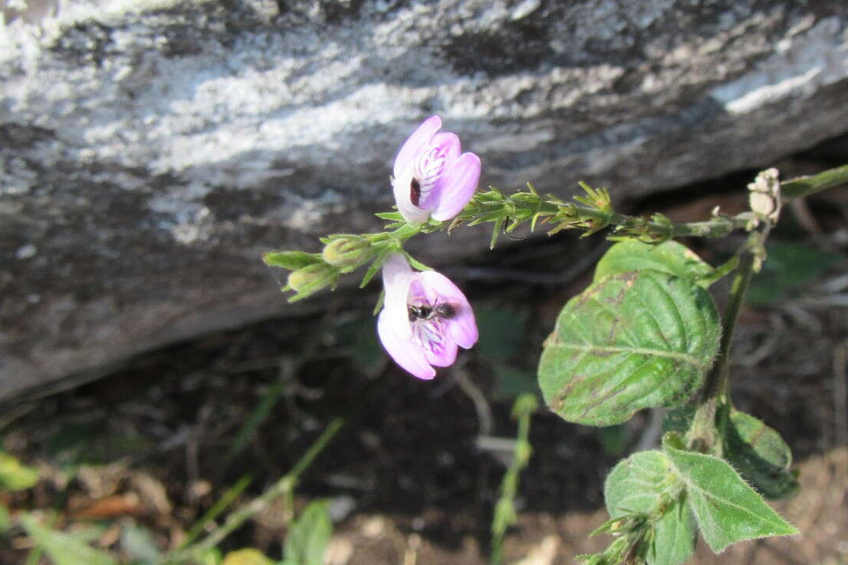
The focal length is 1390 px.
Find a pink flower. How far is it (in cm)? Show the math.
Position in the image: (424, 318)
Edge pixels: (398, 252), (441, 366)
Span in pixels = √((441 − 398)² + (366 − 252)²) = 122 px
Physical span ≈ 1.9 cm
Depth = focal length × physical span ÷ span in pixels = 1390 × 1.9 ÷ 122 = 21.6 cm
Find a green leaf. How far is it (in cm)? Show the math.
Position in the image: (629, 347)
Edge pixels: (542, 393), (712, 302)
Span in pixels = √((712 − 542)² + (393 − 302)²) = 193 px
Physical span ≈ 3.3 cm
Depth = focal length × physical span ÷ span in pixels = 1390 × 3.3 ÷ 193 = 23.8 cm
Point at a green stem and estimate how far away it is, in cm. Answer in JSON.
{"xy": [495, 563], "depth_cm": 39.5}
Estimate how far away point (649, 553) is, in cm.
21.9
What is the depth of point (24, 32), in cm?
24.6
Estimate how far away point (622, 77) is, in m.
0.268
